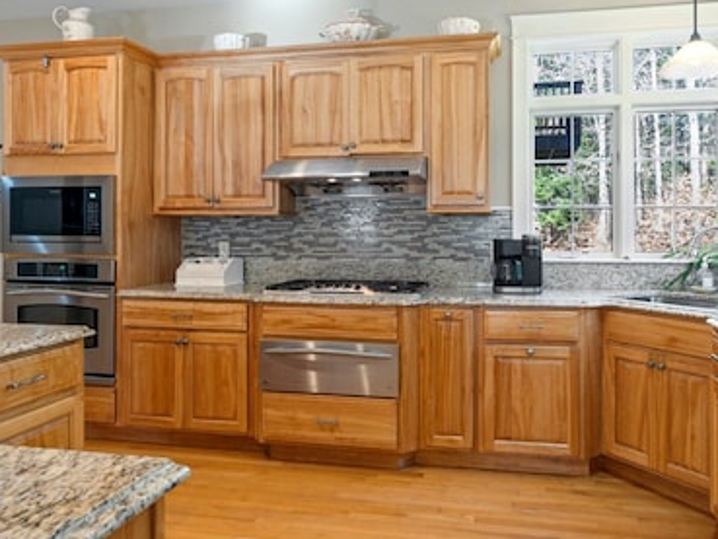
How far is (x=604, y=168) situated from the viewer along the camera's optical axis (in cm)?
324

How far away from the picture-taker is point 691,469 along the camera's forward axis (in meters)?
2.34

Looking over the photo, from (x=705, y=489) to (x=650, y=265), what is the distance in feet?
4.15

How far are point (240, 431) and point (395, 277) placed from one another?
1.24 metres

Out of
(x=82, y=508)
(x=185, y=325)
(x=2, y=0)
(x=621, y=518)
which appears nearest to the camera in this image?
(x=82, y=508)

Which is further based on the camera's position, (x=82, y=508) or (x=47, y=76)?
(x=47, y=76)

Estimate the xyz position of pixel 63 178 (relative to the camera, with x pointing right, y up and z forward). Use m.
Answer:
(-1.74, 0.56, 3.56)

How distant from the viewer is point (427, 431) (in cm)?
296

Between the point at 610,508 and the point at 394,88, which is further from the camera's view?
the point at 394,88

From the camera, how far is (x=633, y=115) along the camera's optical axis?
3119 millimetres

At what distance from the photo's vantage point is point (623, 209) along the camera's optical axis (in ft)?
10.4

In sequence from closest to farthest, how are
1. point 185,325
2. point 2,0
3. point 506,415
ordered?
point 506,415, point 185,325, point 2,0

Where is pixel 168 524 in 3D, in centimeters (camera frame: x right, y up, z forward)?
(-78, -106, 255)

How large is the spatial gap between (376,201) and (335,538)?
194cm

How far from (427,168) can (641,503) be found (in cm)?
198

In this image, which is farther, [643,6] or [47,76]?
[47,76]

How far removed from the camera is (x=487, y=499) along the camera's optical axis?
2.62 metres

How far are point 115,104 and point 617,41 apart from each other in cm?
302

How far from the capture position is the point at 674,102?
119 inches

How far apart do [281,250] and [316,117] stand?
3.04 feet

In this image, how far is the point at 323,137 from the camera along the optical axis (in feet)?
10.9

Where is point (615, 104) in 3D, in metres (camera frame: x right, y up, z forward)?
(1.54, 0.99, 3.14)

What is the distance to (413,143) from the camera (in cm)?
316
